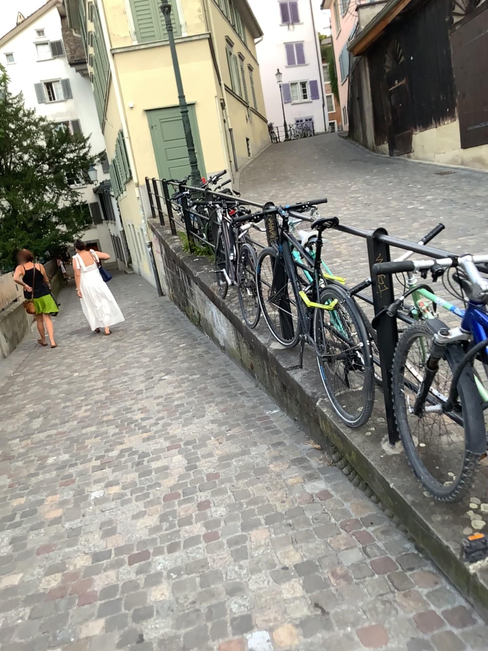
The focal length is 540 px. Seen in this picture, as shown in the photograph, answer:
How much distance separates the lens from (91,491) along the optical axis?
3.25 metres

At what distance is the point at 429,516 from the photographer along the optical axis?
2037 mm

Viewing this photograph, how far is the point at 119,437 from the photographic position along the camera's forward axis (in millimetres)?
4070

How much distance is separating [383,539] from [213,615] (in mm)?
766

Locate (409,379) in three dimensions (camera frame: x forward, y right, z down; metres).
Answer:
(2.25, 0.69, 0.23)

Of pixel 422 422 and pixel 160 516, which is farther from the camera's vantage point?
pixel 160 516

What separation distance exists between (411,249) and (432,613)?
1237 millimetres

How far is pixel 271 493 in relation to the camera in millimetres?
2803

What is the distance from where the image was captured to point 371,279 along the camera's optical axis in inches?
91.7

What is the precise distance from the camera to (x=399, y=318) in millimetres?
2264

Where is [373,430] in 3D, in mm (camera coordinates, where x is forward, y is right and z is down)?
(2498, 598, 493)

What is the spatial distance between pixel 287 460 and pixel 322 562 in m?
0.97

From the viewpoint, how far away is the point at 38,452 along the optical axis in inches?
160

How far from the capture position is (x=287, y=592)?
206 centimetres

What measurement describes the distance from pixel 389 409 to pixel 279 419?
5.03 feet

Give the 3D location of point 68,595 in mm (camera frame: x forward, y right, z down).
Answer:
(2307, -756, 1164)

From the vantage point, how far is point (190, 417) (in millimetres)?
4195

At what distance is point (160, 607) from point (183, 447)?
5.09 ft

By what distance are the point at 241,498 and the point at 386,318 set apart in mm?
1229
